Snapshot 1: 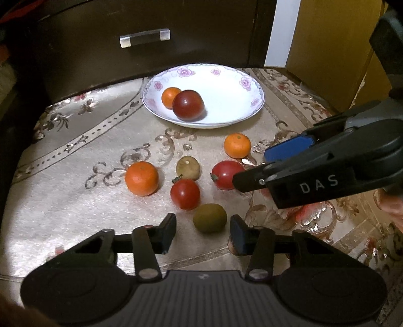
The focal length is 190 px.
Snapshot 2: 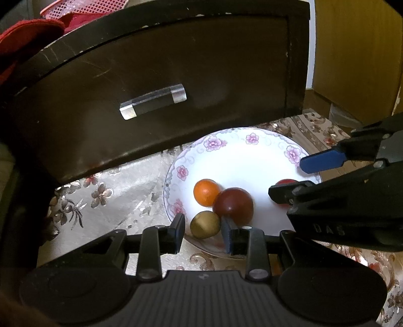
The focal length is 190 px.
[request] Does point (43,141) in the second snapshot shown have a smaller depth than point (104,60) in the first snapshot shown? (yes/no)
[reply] yes
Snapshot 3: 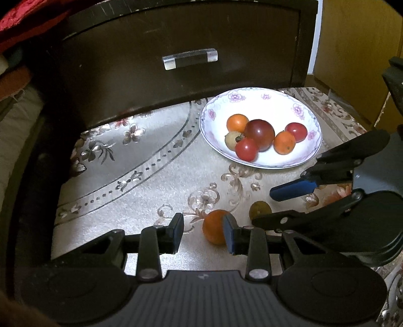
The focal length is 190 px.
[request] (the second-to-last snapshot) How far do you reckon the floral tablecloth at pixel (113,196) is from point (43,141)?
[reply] approx. 15.2 cm
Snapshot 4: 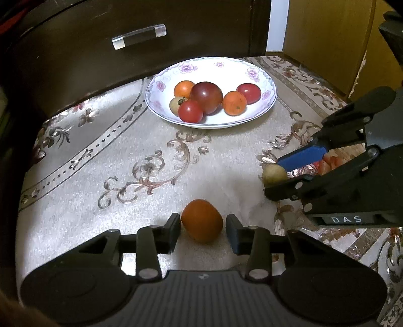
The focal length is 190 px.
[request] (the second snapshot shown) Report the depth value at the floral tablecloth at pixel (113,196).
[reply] approx. 24.8 cm
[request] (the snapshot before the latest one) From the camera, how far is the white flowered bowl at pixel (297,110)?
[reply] approx. 26.6 cm
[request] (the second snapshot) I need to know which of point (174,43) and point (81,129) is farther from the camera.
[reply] point (81,129)
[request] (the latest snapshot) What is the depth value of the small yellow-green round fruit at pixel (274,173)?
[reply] approx. 16.6 cm
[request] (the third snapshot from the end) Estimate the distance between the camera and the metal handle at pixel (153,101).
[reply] approx. 22.0 cm
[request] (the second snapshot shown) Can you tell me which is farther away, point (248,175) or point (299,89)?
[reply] point (299,89)
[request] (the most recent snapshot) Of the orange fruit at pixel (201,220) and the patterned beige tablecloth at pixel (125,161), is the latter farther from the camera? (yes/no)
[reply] yes
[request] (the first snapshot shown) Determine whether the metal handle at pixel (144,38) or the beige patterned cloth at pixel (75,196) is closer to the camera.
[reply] the beige patterned cloth
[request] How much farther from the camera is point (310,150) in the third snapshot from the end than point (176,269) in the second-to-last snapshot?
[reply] 8.1 cm
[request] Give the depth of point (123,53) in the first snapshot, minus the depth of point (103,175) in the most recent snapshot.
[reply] 7.0 cm
